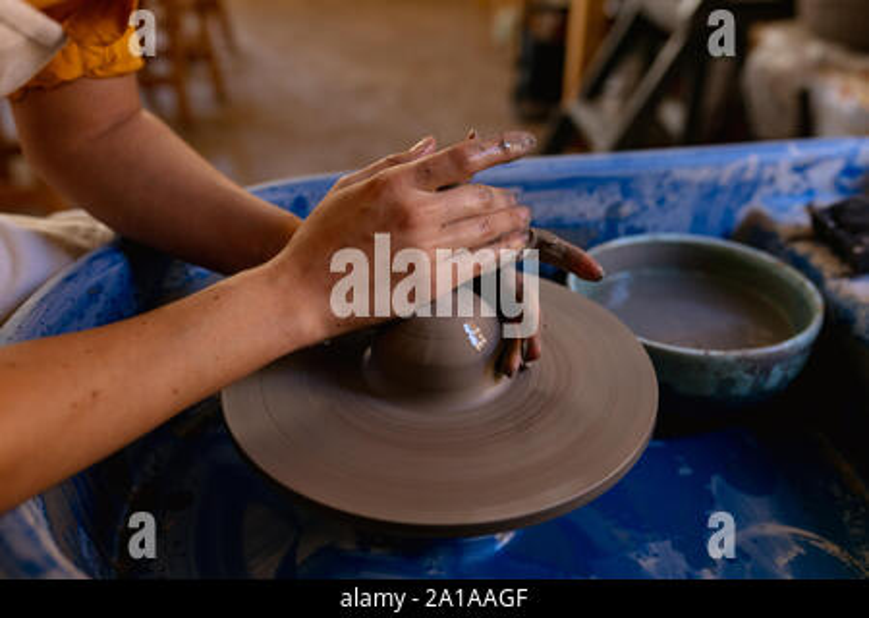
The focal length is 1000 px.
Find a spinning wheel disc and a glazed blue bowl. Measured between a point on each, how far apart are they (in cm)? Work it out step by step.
Spinning wheel disc: at (450, 439), depth: about 65.2 cm
Glazed blue bowl: at (709, 313), depth: about 88.4 cm
Gap across the image: about 24.5 cm
Depth gap = 88.4 - 65.2 = 23.2 cm
Total distance = sqrt(gap across the image^2 + depth gap^2) = sqrt(24.5^2 + 23.2^2) = 33.7 cm
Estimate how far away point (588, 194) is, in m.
0.929
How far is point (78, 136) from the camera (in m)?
0.723
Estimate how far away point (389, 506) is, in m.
0.601
